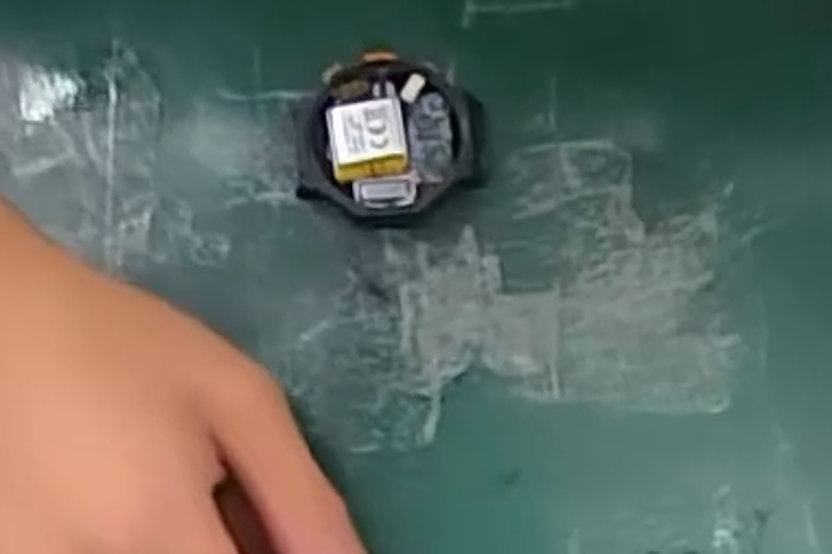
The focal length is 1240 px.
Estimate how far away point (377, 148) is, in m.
0.363
